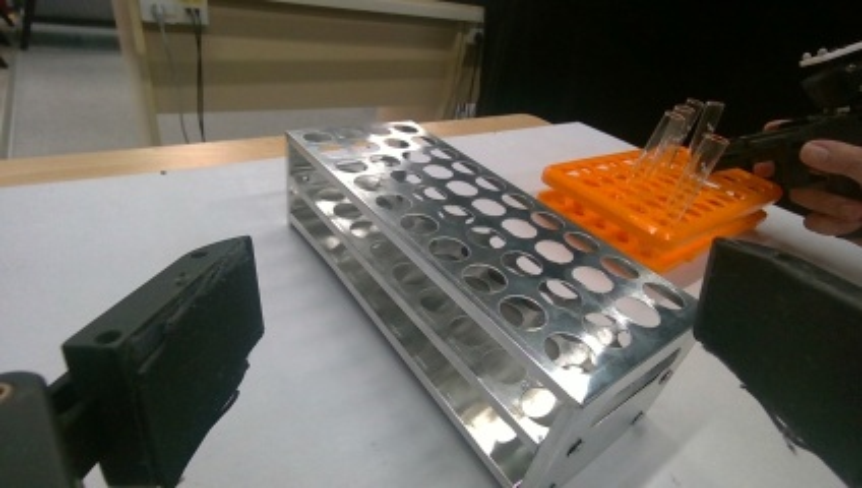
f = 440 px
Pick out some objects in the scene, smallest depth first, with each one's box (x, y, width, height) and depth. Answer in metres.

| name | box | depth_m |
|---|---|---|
| metal test tube rack | [287, 122, 408, 366] | 0.160 |
| glass test tube | [667, 134, 63, 88] | 0.292 |
| glass test tube | [630, 112, 55, 67] | 0.328 |
| glass test tube | [653, 104, 44, 67] | 0.339 |
| orange test tube rack | [539, 150, 242, 122] | 0.356 |

